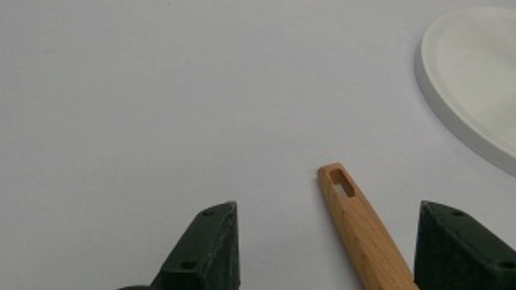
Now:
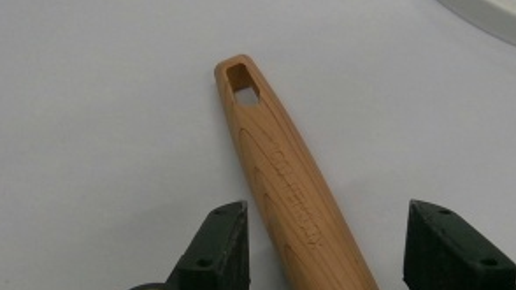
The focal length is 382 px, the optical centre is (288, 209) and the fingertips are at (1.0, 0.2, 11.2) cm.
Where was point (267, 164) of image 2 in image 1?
[364, 235]
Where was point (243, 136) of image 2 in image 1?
[344, 217]
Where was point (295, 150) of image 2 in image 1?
[381, 230]
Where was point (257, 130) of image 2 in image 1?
[354, 213]
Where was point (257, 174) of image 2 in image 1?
[356, 242]
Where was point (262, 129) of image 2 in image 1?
[358, 213]
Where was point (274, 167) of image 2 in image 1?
[369, 238]
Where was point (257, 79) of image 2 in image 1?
[351, 181]
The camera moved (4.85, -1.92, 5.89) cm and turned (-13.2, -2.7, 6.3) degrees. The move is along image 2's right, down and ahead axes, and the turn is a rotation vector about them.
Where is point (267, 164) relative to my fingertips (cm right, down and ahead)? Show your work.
Match in image 1: (364, 235)
Lens distortion: small
Without the rotation = (364, 235) rotated by (13.2, 2.7, -6.3) degrees = (382, 137)
Disparity in x = 382 - 267 = 115 px
Pixels from centre = 382 - 288 = 94 px
Depth = (focal length · move right - pixels from centre · move ahead) / disparity = (382 · 4.85 - 94 · 5.89) / 115 = (1852.7 - 553.66) / 115 = 1299.04 / 115 = 11.3 cm
Right of the camera = (x - centre x) · depth / focal length = (267 - 288) · 11.3 / 382 = -0.6 cm
Down from the camera = (y - centre y) · depth / focal length = (164 - 209) · 11.3 / 382 = -1.3 cm
From the fingertips = (right, down, depth) - fingertips = (-0.6, -1.3, 11.3) - (1.0, 0.2, 11.2) = (-1.6, -1.5, 0.1) cm
Between the fingers? maybe
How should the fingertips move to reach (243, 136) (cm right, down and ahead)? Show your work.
Match in image 1: (344, 217)
Lens distortion: small
Without the rotation = (344, 217) rotated by (13.2, 2.7, -6.3) degrees = (360, 120)
Disparity in x = 360 - 243 = 117 px
Pixels from centre = 360 - 288 = 72 px
Depth = (focal length · move right - pixels from centre · move ahead) / disparity = (382 · 4.85 - 72 · 5.89) / 117 = (1852.7 - 424.08) / 117 = 1428.62 / 117 = 12.2 cm
Right of the camera = (x - centre x) · depth / focal length = (243 - 288) · 12.2 / 382 = -1.4 cm
Down from the camera = (y - centre y) · depth / focal length = (136 - 209) · 12.2 / 382 = -2.3 cm
From the fingertips = (right, down, depth) - fingertips = (-1.4, -2.3, 12.2) - (1.0, 0.2, 11.2) = (-2.4, -2.5, 1.0) cm
Between the fingers? no
